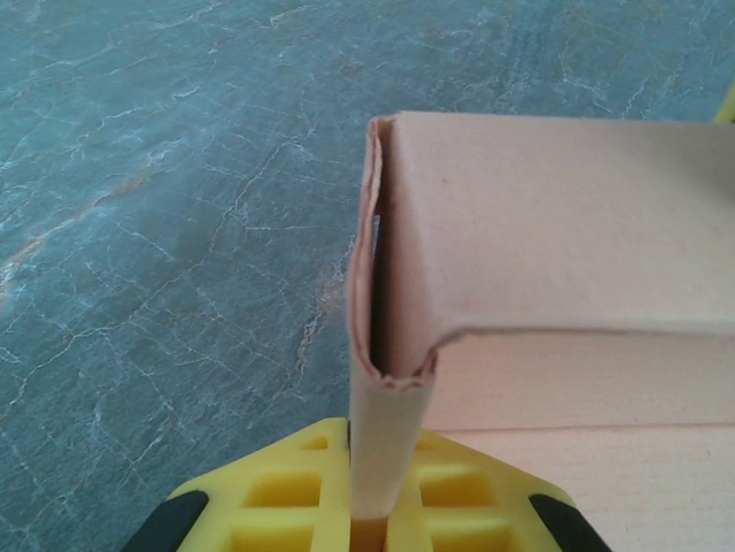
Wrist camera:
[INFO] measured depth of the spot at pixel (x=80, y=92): 0.221 m
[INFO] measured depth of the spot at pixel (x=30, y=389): 0.133 m
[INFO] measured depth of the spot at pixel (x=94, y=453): 0.125 m
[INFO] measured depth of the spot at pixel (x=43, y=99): 0.215 m
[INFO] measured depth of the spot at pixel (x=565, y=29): 0.306 m
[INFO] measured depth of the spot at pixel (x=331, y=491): 0.063 m
